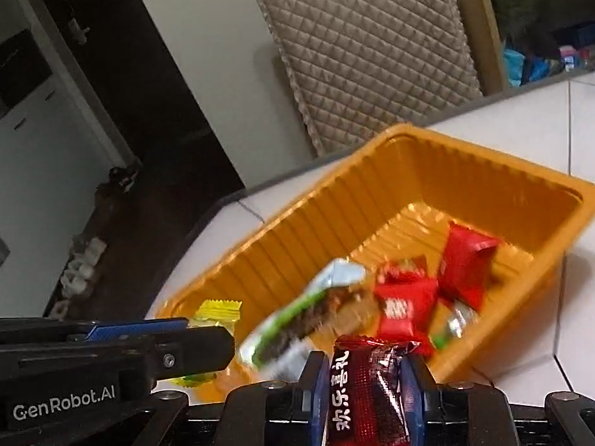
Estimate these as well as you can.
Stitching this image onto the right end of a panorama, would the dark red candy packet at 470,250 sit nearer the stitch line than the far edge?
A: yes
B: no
B
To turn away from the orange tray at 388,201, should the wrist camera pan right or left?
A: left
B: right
A
